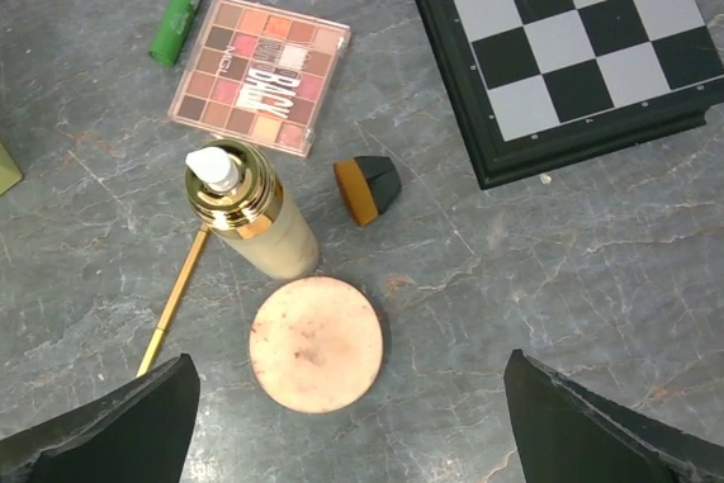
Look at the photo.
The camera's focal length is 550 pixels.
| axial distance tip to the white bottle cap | 10.5 centimetres |
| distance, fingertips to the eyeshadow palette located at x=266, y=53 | 32.0 centimetres |
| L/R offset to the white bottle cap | 5.8 centimetres left |
